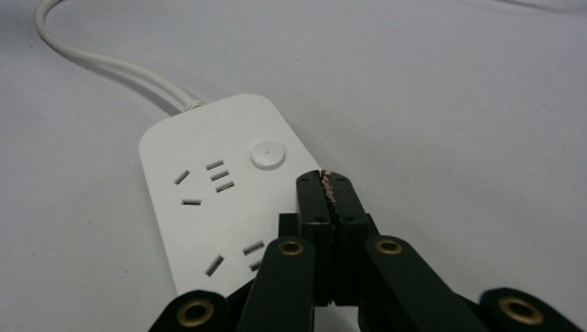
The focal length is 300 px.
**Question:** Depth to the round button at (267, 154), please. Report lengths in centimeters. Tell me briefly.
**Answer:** The round button at (267, 154) has a depth from the camera of 12.9 centimeters.

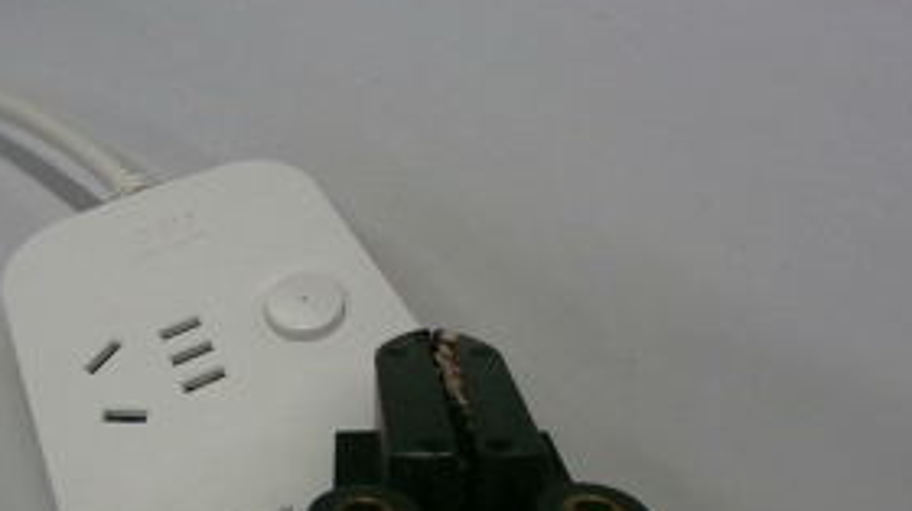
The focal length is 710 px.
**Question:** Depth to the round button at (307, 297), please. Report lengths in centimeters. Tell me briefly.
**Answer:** The round button at (307, 297) has a depth from the camera of 13.0 centimeters.

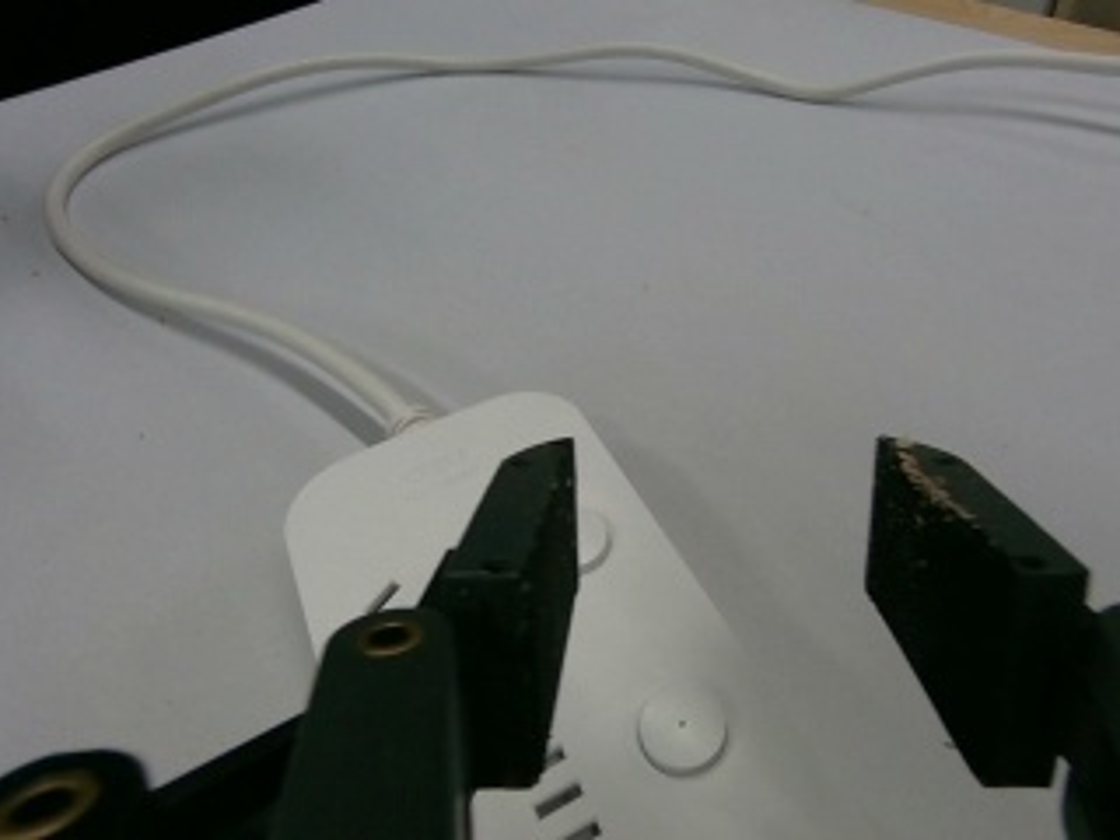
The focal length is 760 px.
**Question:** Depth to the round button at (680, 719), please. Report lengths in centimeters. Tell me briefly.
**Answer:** The round button at (680, 719) has a depth from the camera of 12.5 centimeters.

